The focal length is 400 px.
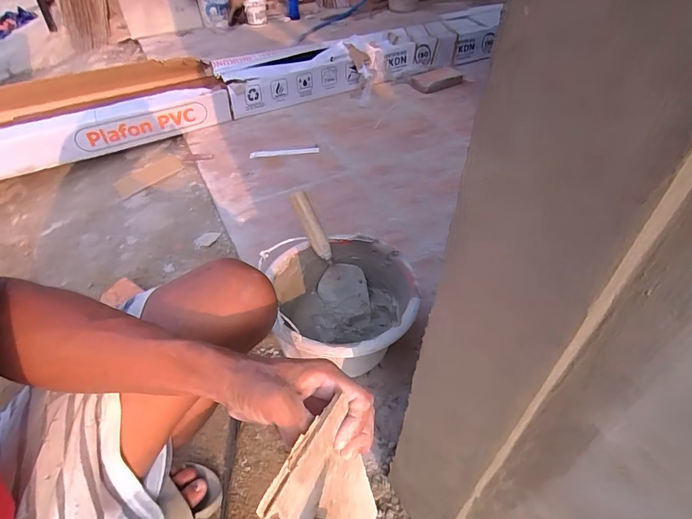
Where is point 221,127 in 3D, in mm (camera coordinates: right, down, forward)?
(-406, -427, 1290)

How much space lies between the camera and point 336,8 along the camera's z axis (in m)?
2.096

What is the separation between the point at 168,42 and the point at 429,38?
48.09 inches

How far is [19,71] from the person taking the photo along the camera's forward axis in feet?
6.069

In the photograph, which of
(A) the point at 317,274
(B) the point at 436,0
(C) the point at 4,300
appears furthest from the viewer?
(B) the point at 436,0

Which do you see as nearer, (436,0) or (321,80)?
(321,80)

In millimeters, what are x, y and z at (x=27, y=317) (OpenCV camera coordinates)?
(-262, 47, 320)

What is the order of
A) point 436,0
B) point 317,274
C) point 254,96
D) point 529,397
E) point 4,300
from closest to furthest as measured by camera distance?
1. point 529,397
2. point 4,300
3. point 317,274
4. point 254,96
5. point 436,0

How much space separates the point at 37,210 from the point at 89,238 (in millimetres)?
353

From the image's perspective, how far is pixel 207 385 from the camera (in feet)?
1.052

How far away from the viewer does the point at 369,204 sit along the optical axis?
1031 mm

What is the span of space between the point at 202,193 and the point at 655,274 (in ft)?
3.558

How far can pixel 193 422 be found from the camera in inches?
17.05

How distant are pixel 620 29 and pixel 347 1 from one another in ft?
8.020

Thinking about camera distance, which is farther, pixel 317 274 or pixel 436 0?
pixel 436 0

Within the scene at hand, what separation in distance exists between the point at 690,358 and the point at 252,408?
254 millimetres

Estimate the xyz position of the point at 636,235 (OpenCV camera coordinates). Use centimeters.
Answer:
(11.8, -1.0, 17.1)

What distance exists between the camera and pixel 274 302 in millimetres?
443

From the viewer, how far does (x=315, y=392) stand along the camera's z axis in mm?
323

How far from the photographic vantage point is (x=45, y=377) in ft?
1.065

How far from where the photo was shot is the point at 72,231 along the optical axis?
3.650 feet

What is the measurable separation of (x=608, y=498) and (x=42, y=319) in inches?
16.83

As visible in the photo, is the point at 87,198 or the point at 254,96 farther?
the point at 254,96
